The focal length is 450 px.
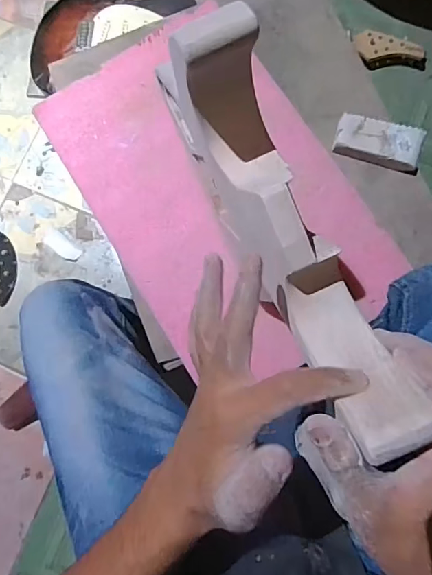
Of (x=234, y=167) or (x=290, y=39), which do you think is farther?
(x=290, y=39)

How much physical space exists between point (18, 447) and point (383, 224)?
90.5cm

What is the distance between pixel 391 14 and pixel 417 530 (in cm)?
117.5

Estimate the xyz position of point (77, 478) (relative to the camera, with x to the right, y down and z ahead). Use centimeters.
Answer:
(-14.9, 20.0, 50.0)

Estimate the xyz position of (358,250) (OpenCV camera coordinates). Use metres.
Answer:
(0.194, -0.054, 0.638)

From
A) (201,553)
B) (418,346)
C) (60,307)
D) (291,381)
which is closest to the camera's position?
(291,381)

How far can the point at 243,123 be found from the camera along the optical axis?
0.312m

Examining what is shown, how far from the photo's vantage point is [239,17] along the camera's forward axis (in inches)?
8.99

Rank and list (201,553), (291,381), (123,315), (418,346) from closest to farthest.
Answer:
(291,381) → (418,346) → (201,553) → (123,315)

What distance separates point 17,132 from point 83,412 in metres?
0.857

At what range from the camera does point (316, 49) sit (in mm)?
660

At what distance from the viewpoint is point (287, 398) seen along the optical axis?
267 mm

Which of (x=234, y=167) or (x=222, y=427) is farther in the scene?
(x=234, y=167)

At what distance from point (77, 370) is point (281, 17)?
1.921ft

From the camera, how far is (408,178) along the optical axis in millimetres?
644

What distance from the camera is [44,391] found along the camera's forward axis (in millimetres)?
534

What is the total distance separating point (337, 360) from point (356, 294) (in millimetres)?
353

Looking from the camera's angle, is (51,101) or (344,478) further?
(51,101)

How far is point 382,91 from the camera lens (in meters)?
1.096

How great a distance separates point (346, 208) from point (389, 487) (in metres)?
0.435

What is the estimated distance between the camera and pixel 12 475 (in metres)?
1.042

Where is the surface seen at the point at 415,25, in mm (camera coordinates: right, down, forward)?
(478, -636, 1064)

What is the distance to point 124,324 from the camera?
623mm
